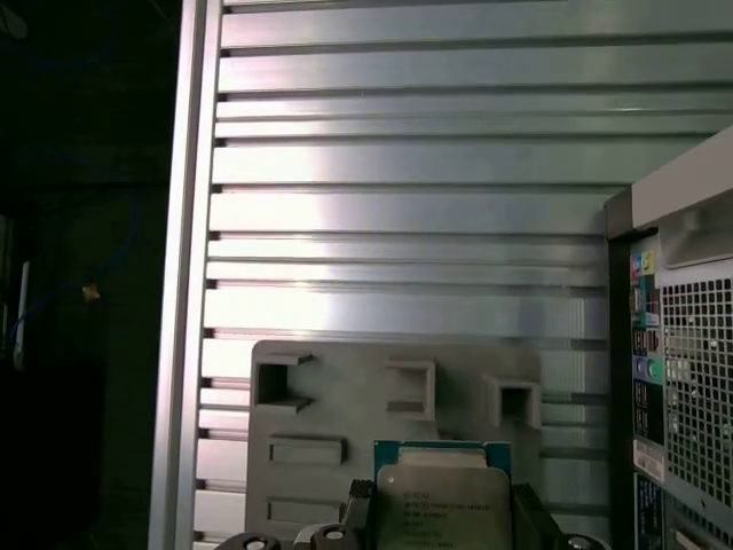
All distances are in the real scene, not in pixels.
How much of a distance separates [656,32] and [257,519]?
458 mm

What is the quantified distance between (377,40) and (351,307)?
20.6 cm

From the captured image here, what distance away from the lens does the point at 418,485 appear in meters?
0.14

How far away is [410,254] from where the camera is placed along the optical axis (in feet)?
1.12

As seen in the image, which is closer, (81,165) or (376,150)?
(376,150)

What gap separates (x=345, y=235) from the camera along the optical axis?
35.0 cm

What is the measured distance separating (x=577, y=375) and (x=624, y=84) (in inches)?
8.51

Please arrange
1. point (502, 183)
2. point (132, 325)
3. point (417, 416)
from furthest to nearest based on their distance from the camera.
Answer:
point (132, 325) → point (502, 183) → point (417, 416)

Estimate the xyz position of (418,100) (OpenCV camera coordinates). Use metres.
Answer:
(0.041, -0.139, 0.347)

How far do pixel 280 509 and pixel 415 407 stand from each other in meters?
0.13

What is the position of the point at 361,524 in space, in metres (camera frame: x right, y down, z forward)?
(-0.001, 0.065, 0.122)

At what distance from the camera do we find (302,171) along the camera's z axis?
0.35 metres

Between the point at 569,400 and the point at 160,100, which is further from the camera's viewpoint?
the point at 160,100

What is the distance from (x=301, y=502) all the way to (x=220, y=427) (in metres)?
0.09

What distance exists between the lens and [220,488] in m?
0.35

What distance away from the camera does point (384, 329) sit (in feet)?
1.12

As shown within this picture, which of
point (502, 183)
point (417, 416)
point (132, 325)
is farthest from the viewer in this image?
point (132, 325)

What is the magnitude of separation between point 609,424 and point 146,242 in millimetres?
1282

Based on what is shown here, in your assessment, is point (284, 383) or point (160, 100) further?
point (160, 100)

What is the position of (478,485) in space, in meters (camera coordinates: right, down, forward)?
(0.035, 0.062, 0.138)

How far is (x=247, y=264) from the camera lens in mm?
356

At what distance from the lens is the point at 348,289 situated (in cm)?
34.6

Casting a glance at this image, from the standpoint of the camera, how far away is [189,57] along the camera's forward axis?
13.96 inches
